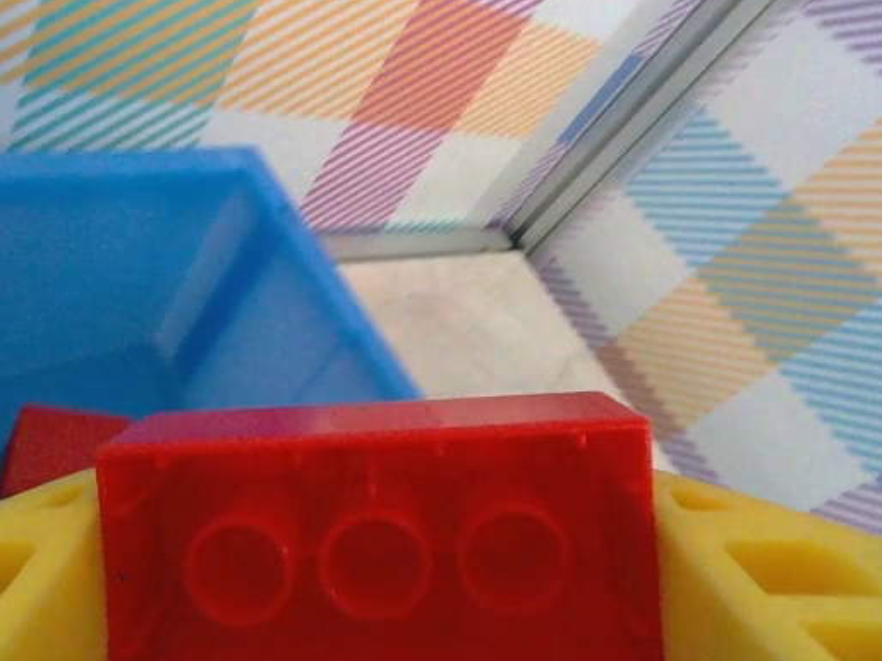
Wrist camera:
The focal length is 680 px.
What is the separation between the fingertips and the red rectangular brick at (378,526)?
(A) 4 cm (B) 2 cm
(B) 2 cm
